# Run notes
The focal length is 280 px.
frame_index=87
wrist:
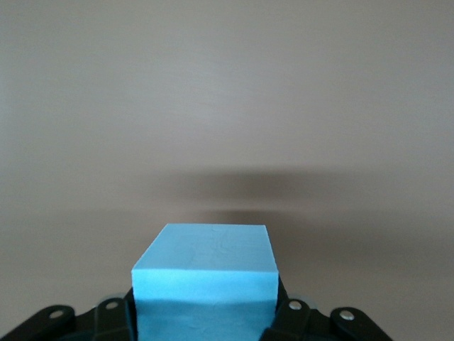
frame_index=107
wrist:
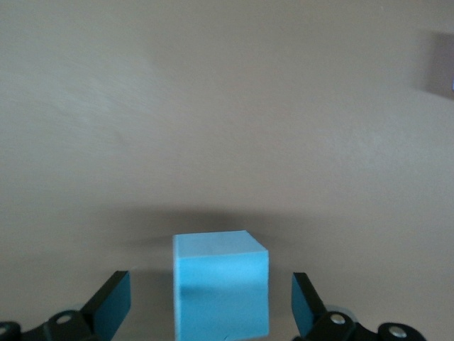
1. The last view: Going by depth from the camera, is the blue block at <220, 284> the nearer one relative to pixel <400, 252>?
yes
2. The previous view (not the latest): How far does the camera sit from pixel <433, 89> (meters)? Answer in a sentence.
The z-distance from the camera to pixel <433, 89> is 0.258 m.
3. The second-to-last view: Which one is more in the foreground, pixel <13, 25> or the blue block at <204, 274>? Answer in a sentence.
Of the two, pixel <13, 25> and the blue block at <204, 274>, the one nearest the camera is the blue block at <204, 274>.
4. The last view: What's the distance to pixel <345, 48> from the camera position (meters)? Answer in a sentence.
The distance from the camera to pixel <345, 48> is 0.247 m.
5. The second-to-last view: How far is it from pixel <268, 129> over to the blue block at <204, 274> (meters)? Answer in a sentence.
The straight-line distance between pixel <268, 129> and the blue block at <204, 274> is 0.178 m.
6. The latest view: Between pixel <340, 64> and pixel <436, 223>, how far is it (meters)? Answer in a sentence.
The segment joining pixel <436, 223> and pixel <340, 64> has a length of 0.191 m.
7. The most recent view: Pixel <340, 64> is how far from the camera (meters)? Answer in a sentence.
From the lens, pixel <340, 64> is about 0.246 m away.
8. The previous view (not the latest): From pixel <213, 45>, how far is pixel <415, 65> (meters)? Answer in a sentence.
Measured point to point, pixel <213, 45> and pixel <415, 65> are 0.190 m apart.
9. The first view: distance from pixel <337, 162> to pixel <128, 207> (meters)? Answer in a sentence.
The straight-line distance between pixel <337, 162> and pixel <128, 207> is 0.216 m.
